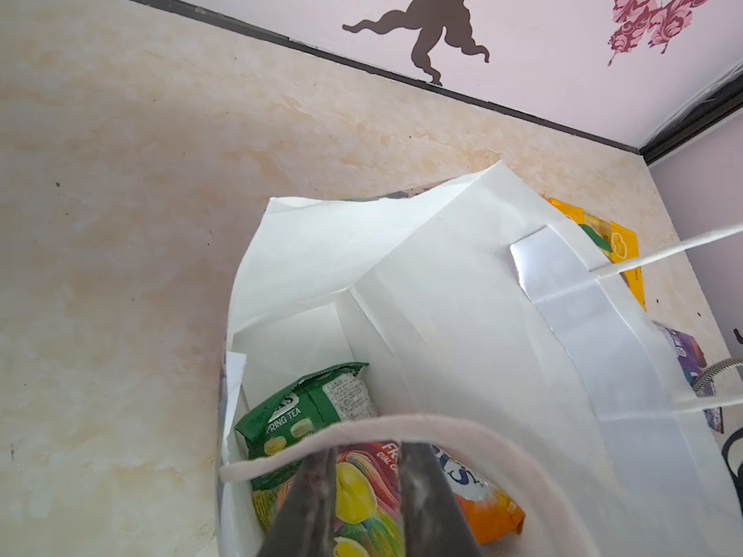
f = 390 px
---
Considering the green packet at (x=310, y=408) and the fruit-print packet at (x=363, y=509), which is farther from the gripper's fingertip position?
The green packet
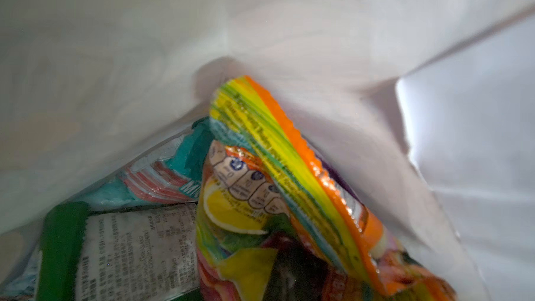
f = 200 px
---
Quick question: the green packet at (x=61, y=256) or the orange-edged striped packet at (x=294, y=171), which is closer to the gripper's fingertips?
The orange-edged striped packet
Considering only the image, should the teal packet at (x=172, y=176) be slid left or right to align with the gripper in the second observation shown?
Right
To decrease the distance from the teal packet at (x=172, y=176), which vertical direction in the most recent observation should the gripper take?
Up
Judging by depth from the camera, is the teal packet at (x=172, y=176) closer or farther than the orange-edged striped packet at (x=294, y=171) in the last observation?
Farther
